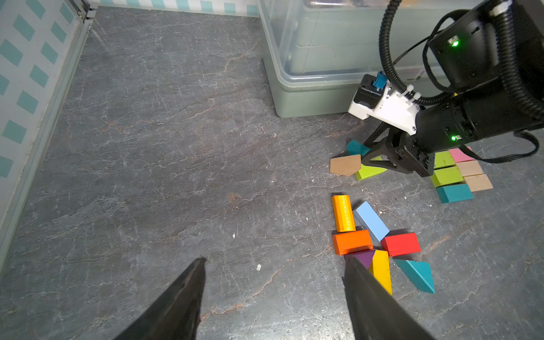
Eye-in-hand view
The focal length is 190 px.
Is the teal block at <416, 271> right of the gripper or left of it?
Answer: right
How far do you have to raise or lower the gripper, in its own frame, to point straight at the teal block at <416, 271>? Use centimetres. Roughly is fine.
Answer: 18 centimetres down
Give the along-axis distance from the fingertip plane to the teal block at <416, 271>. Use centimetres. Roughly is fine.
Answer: 13 centimetres
